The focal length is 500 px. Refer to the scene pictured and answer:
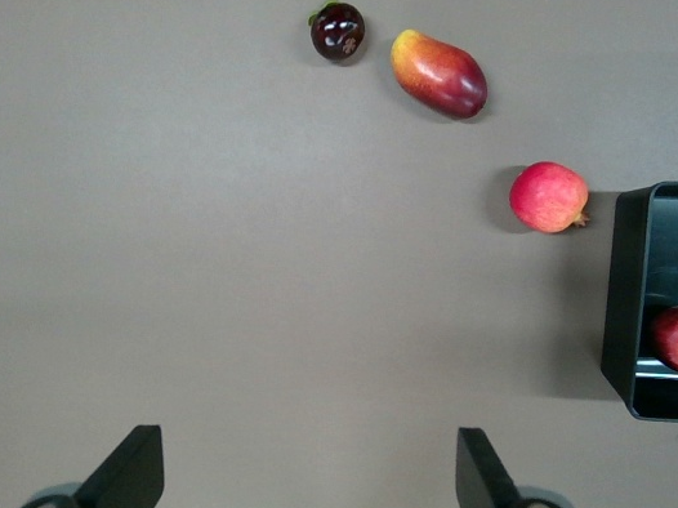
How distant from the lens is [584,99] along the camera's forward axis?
22.34 inches

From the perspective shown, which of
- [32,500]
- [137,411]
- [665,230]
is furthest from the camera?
[137,411]

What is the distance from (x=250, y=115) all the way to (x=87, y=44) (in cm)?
23.2

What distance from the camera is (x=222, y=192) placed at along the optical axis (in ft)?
2.09

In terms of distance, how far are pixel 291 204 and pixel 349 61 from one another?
7.24 inches

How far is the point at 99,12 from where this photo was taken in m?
0.63

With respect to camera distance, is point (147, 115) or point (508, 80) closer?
point (508, 80)

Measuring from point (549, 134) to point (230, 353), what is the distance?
48.2 cm

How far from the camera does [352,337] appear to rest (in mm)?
639

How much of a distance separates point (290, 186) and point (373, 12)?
0.23 m

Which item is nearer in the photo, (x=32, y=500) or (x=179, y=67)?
(x=32, y=500)

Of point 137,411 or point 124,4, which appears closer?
point 124,4

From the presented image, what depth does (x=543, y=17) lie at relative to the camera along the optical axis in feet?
1.84

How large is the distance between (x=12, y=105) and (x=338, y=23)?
1.470ft

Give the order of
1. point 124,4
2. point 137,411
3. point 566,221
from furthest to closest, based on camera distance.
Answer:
point 137,411, point 124,4, point 566,221

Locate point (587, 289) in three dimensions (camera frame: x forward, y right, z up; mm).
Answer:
(594, 297, -42)

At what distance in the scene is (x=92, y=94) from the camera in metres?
0.64

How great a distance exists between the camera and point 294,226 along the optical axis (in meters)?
0.63

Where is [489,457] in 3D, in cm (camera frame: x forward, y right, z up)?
(12.9, 3.9, -5.3)

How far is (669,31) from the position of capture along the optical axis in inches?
21.54

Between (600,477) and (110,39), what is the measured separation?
2.717 ft

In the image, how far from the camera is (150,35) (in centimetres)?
62.3

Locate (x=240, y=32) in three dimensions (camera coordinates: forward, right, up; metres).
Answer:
(0.609, -0.119, 0.268)
